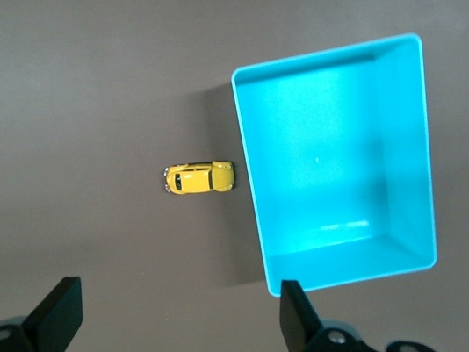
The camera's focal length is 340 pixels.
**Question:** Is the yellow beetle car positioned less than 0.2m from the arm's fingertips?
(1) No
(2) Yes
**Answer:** (1) No

